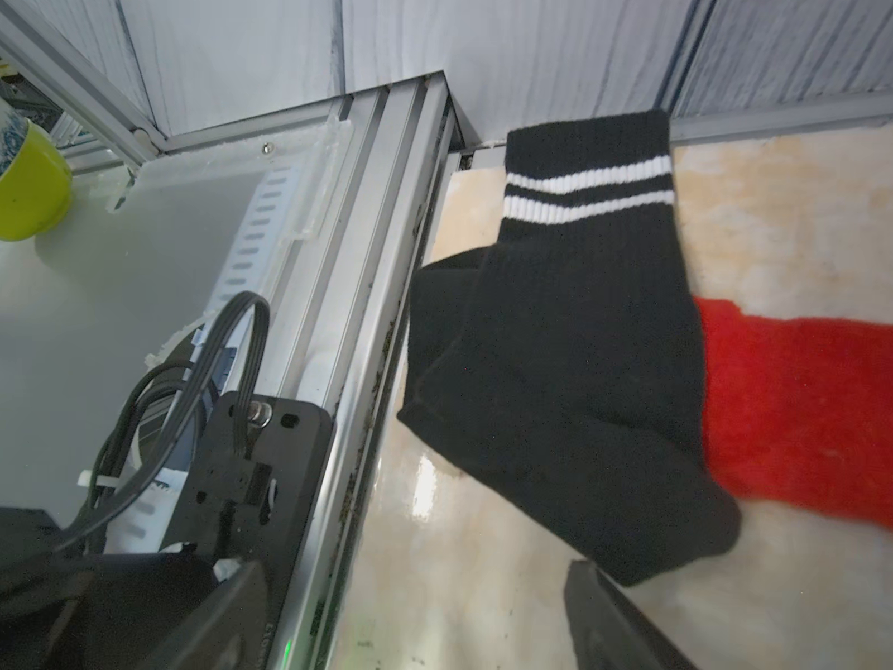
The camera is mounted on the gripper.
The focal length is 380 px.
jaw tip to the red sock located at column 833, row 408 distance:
0.13 m.
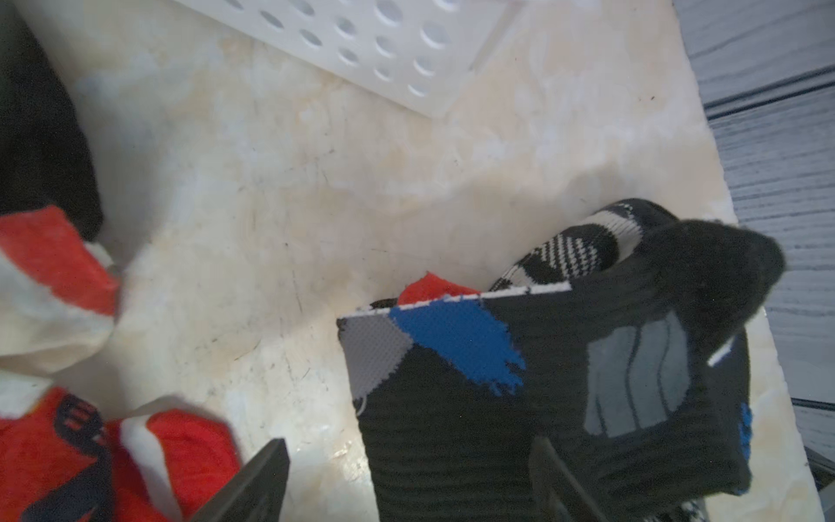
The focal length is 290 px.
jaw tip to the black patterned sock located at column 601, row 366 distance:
0.07 m.
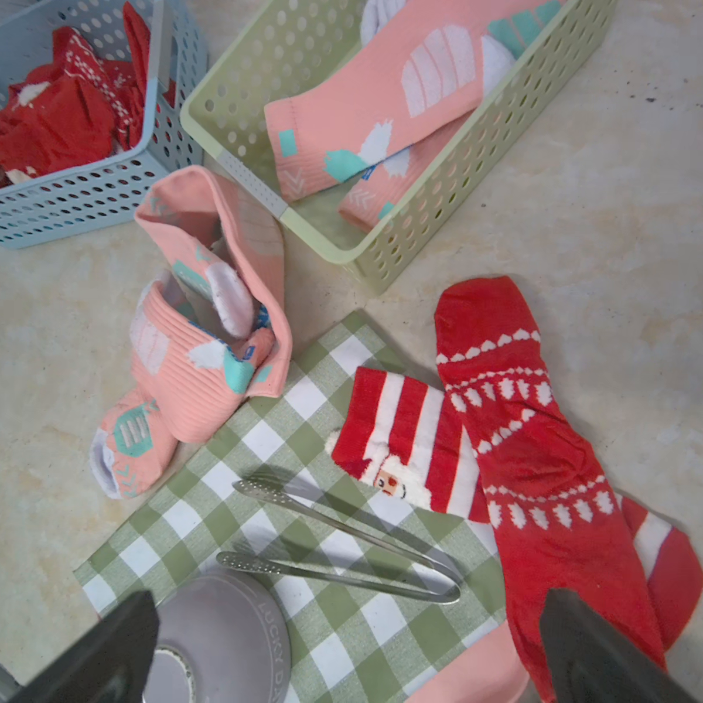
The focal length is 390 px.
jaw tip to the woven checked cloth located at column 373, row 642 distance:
0.21 m.
